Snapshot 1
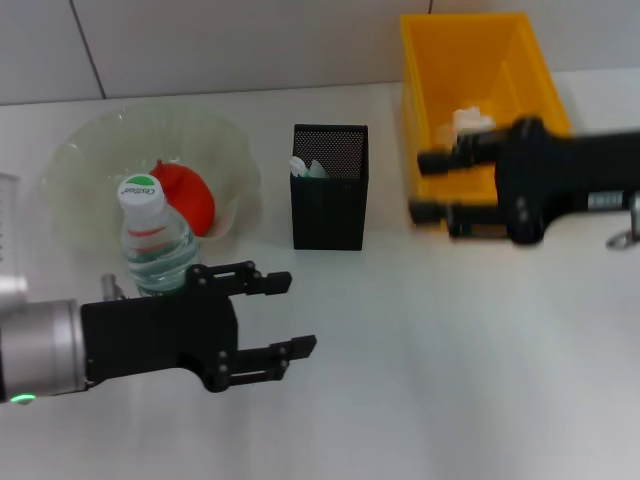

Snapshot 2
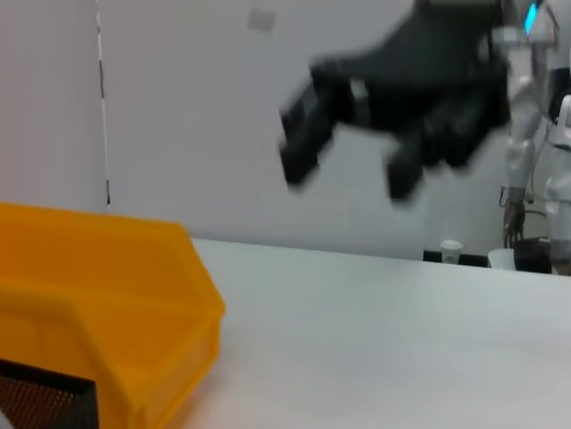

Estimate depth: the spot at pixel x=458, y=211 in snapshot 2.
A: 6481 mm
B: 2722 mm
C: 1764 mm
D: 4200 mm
B
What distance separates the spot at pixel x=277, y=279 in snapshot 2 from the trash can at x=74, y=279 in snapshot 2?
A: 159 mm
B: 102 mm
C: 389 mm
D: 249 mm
D
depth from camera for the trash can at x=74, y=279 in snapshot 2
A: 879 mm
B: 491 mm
B
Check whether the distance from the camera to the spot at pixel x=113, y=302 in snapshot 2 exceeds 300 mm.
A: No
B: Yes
B
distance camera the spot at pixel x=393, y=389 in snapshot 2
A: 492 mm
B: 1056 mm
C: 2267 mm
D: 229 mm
A
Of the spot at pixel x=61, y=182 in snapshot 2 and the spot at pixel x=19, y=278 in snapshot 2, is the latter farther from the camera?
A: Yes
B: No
B
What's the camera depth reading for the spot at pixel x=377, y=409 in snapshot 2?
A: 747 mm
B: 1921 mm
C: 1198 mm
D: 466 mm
D
